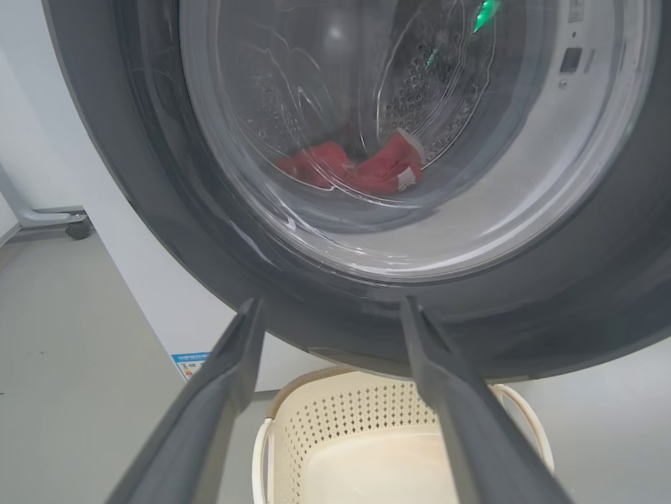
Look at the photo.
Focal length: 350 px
Input: From the camera's point of view, which is nearer: point x=192, y=350 or point x=42, y=43?
Output: point x=42, y=43
Input: what is distance between point x=192, y=350 and the point located at x=370, y=172
I need it in cm. Just the number.
Output: 31.0
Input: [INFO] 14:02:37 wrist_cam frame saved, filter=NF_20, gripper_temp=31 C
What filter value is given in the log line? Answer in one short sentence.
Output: The filter value in the log line is NF_20.
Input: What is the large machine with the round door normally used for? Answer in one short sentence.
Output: It is normally used for washing clothes and other laundry.
Input: what's the gap in depth from point x=377, y=485 to point x=41, y=353
I need it in cm. Just the number.
Output: 8.3
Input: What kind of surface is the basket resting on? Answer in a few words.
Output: A plain grey floor
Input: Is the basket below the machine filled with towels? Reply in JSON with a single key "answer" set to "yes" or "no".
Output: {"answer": "no"}
Input: In terms of depth, which comes first from the camera: point x=581, y=385 or point x=141, y=414?
Output: point x=141, y=414
